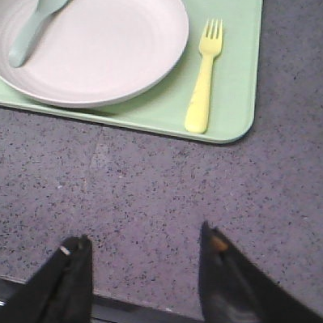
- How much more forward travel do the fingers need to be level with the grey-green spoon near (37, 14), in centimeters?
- 39.9 cm
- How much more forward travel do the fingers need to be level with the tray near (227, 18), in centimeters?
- 40.7 cm
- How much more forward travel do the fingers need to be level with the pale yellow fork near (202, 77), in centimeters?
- 32.2 cm
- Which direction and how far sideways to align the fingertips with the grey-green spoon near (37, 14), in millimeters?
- 121 mm left
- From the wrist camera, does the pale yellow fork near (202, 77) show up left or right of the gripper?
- right
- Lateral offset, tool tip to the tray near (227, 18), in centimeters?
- 10.3 cm right
